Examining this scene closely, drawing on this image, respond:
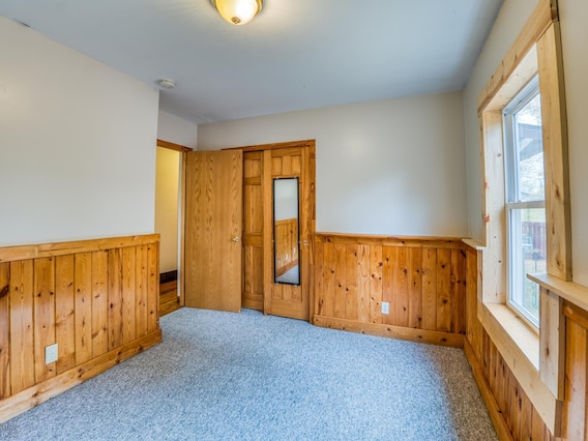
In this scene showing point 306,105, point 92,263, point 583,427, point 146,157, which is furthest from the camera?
point 306,105

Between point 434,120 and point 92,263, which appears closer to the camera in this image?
point 92,263

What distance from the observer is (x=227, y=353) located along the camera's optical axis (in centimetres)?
241

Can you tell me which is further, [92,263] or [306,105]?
[306,105]

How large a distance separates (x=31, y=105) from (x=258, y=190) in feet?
7.36

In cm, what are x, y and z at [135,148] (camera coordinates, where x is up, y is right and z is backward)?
(68, -151, -247)

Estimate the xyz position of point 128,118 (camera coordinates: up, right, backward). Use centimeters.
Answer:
(94, -153, -241)

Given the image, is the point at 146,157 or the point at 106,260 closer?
the point at 106,260

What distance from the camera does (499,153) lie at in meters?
1.91

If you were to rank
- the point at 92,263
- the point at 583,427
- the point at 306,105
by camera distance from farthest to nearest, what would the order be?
1. the point at 306,105
2. the point at 92,263
3. the point at 583,427

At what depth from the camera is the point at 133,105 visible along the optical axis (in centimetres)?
245

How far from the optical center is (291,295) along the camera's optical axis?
3.32m

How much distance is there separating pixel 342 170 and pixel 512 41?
69.4 inches

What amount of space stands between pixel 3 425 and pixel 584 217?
3.07 meters

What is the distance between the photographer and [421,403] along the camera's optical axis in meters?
1.82

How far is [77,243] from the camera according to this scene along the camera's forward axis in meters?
1.97

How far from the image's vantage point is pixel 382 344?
104 inches

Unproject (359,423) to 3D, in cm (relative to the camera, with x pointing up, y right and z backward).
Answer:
(-125, 40, -163)

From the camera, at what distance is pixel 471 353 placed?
2.28m

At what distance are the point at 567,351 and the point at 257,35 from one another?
91.2 inches

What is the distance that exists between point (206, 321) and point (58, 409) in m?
1.51

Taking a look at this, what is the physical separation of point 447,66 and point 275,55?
146cm

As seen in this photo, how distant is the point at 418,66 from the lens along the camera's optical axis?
2.27 metres
